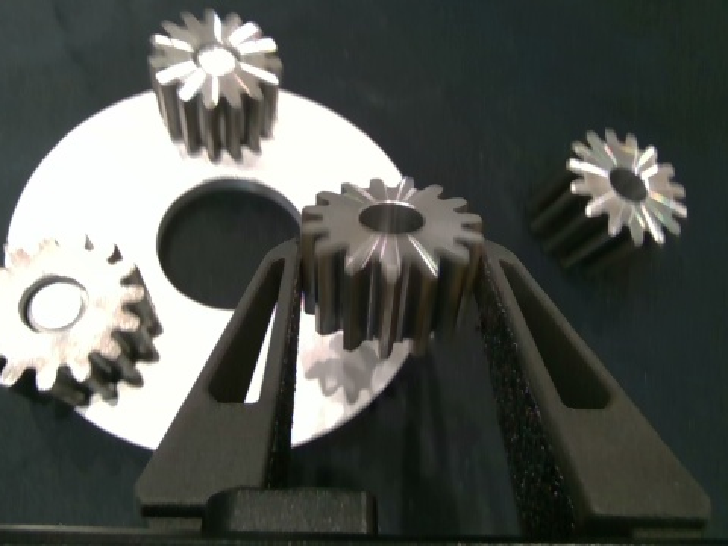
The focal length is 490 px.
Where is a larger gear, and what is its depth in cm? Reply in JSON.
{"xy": [613, 193], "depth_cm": 17.9}
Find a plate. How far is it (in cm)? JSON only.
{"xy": [88, 167], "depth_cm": 16.4}
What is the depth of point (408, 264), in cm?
10.5
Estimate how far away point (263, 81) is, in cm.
15.7
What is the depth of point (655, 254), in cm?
21.2
